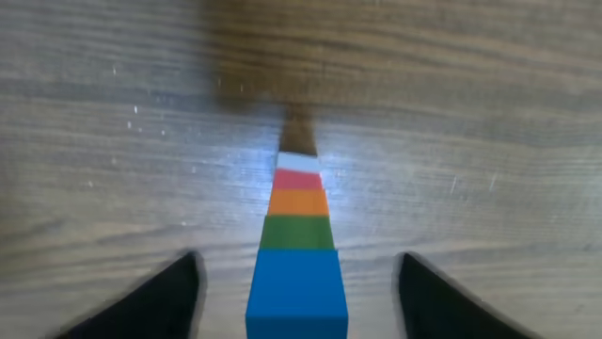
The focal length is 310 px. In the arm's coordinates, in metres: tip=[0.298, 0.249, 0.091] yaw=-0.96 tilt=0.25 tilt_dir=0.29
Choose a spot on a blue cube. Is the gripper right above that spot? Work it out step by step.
Blue cube: pixel (297, 304)
Spot straight below the gripper: (302, 264)
Error right in the picture ≈ -0.001 m
Error up in the picture ≈ 0.002 m
Picture right, in the arm's axes = (cos(yaw), sin(yaw)) = (cos(-0.96), sin(-0.96)) = (0.574, -0.819)
Picture up, in the arm's axes = (-sin(yaw), cos(yaw)) = (0.819, 0.574)
Move = error right · picture right + error up · picture up = -0.001 · (0.574, -0.819) + 0.002 · (0.819, 0.574) = (0.001, 0.002) m
Target = tip + move = (0.298, 0.249) + (0.001, 0.002) = (0.299, 0.251) m
Distance to move = √(0.001² + 0.002²) = 0.002 m
Lined up (within 0.02 m)? 0.002 < 0.02, so yes
